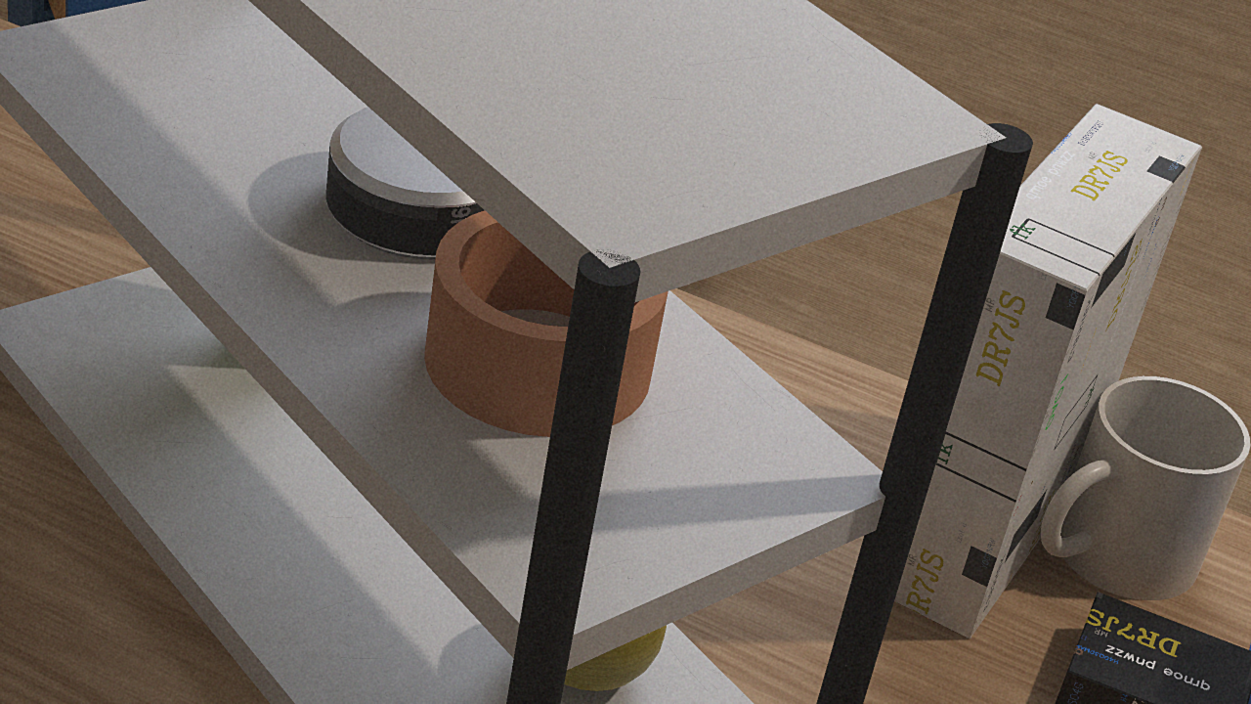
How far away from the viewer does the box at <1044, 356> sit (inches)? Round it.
39 inches
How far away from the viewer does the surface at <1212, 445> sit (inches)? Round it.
45 inches
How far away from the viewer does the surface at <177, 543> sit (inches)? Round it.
41 inches
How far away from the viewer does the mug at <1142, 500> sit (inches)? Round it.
43 inches
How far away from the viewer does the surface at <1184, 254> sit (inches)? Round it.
125 inches
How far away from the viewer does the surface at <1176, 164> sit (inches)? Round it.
42 inches
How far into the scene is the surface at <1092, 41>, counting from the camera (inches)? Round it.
144 inches
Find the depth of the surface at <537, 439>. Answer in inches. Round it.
34 inches
